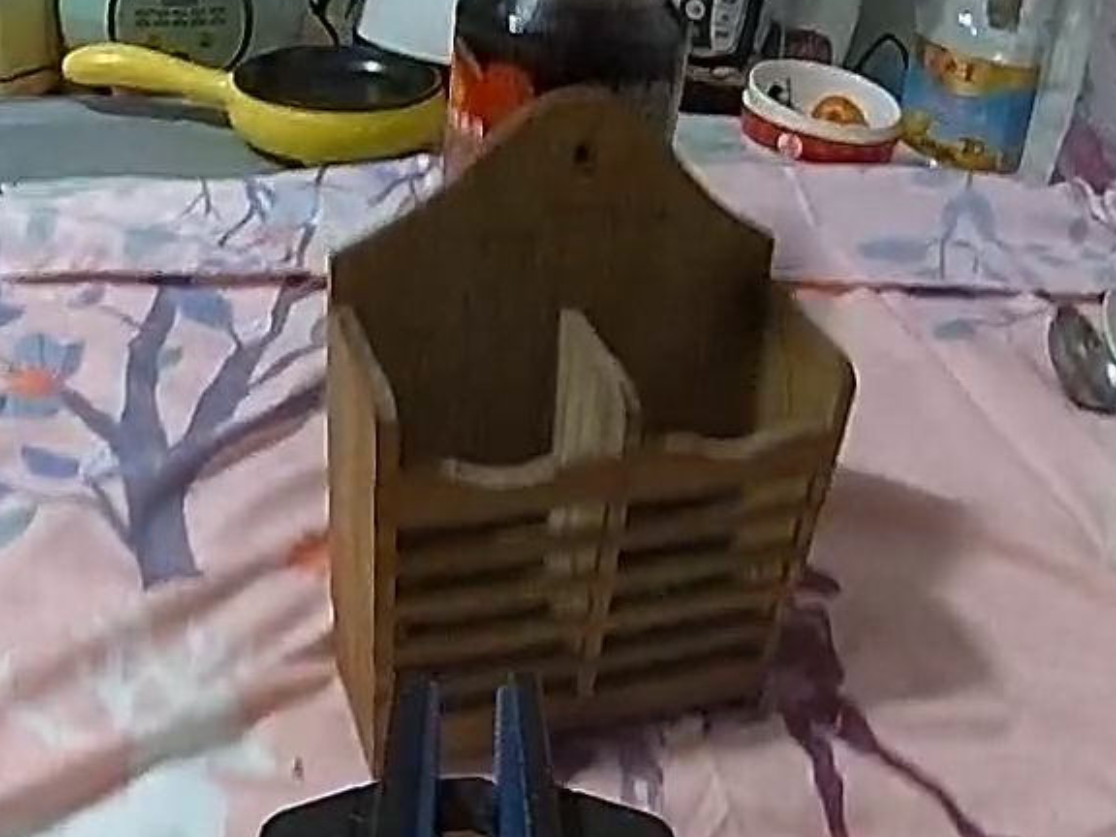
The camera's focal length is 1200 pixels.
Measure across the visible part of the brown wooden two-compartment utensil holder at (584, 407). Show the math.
True span ≈ 20.1 cm
Edges: (567, 94), (609, 722)
Apparent span = √((609 − 567)² + (722 − 94)²) = 629 px
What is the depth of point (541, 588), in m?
0.348
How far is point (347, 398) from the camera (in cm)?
32.9
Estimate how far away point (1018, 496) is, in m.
0.514
